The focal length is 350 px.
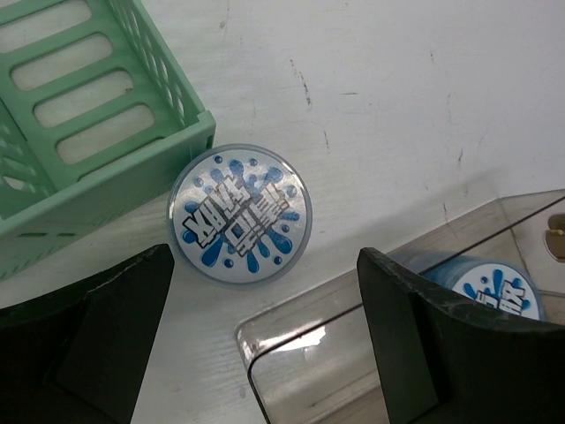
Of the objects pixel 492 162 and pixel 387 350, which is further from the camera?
pixel 492 162

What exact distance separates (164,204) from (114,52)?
9.3 centimetres

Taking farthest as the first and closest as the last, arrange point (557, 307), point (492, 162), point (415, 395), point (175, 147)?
point (492, 162)
point (557, 307)
point (175, 147)
point (415, 395)

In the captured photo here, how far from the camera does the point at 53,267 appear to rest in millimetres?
194

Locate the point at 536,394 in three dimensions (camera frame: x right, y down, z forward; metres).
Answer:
(0.040, 0.027, 0.052)

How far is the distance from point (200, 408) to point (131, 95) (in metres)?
0.191

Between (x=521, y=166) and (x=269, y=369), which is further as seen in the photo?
(x=521, y=166)

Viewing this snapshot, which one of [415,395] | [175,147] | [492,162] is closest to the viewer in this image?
[415,395]

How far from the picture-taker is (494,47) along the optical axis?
26.9cm

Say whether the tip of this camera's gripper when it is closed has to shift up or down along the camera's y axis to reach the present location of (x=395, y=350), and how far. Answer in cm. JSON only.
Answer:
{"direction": "down", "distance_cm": 2.4}

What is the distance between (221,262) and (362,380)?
14.6cm

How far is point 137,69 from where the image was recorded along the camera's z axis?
0.203 metres

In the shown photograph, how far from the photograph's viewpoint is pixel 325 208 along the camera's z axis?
0.757ft

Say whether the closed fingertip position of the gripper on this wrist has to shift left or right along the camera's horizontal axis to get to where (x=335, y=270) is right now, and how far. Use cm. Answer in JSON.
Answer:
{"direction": "right", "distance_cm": 4.5}

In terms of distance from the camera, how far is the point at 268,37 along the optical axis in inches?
9.03

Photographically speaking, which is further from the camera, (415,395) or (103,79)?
(103,79)

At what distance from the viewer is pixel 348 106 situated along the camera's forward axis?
0.239 metres

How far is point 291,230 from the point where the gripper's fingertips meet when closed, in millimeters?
16

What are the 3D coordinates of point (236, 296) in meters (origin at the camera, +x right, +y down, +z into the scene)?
(-0.025, 0.050, 0.215)

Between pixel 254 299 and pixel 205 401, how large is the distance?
6.7cm

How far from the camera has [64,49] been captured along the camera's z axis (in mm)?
198

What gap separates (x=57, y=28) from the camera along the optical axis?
198 millimetres

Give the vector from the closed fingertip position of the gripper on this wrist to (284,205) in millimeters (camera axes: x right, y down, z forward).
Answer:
(9, -21, 3)

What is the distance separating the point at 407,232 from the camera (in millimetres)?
243

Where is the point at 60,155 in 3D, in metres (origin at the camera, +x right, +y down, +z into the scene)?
(-0.122, -0.034, 0.195)

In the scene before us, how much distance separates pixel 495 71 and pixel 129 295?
30.3 centimetres

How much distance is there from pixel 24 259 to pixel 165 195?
78mm
